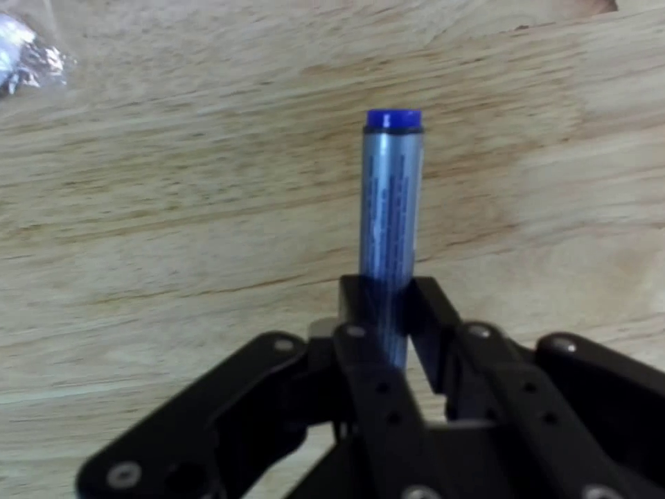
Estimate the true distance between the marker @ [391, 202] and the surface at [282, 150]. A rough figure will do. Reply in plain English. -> Around 0.09 metres.
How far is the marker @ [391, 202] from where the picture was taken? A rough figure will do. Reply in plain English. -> Close to 0.16 metres.
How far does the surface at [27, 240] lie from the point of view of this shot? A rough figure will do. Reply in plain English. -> Somewhere near 0.24 metres.
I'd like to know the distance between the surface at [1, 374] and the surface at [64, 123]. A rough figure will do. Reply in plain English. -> Estimated: 0.15 metres.
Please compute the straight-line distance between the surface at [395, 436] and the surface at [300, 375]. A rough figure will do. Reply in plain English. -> My estimate is 0.04 metres.
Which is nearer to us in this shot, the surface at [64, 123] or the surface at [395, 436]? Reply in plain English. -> Going with the surface at [395, 436].
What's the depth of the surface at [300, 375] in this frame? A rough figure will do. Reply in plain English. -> The camera is 0.12 metres from the surface at [300, 375].
